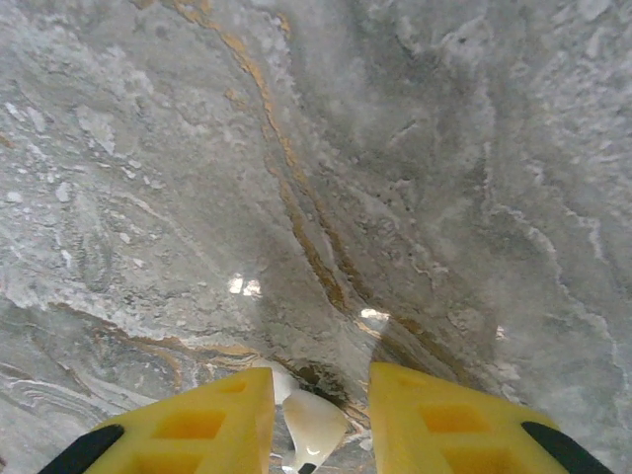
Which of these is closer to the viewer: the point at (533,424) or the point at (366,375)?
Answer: the point at (533,424)
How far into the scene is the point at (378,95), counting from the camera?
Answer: 6.7 centimeters
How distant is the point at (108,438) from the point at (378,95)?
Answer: 7.2 centimeters
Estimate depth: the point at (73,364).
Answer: 12.0 centimeters
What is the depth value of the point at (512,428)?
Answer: 6.2 centimeters
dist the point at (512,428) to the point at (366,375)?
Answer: 3.7 centimeters
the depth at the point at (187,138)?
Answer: 7.9 centimeters
